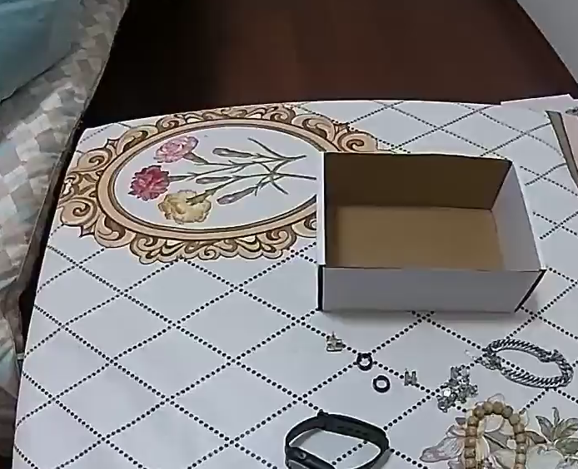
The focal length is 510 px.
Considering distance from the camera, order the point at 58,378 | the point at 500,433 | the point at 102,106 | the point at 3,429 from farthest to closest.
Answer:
the point at 102,106
the point at 3,429
the point at 58,378
the point at 500,433

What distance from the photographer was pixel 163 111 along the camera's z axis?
126.7 centimetres

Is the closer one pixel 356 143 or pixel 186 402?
pixel 186 402

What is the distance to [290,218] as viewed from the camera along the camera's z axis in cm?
49.1

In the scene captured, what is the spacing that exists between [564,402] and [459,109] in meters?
0.359

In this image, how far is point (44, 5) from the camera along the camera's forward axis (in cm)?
56.6

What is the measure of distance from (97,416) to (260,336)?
15.3 cm

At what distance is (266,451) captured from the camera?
36.2 centimetres

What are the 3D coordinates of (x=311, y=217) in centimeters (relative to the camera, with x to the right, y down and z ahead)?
(2.2, -1.6, 49.0)

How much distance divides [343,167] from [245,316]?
0.157 metres

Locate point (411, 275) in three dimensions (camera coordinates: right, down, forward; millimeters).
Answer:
(91, 30, 376)

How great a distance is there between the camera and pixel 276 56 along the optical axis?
1387 mm

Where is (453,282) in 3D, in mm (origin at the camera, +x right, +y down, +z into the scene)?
(128, 35, 383)

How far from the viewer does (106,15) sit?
2.651 ft

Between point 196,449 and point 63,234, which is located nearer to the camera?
point 196,449

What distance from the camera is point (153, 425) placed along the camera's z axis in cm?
37.7

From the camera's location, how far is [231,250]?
0.471 meters

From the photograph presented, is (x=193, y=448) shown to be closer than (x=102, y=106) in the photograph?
Yes

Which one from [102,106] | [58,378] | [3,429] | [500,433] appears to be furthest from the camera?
[102,106]

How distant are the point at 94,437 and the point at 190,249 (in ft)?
0.631

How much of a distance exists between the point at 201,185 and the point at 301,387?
23.6cm

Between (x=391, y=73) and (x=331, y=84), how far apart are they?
17.3 cm

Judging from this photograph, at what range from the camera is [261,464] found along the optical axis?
1.169 feet
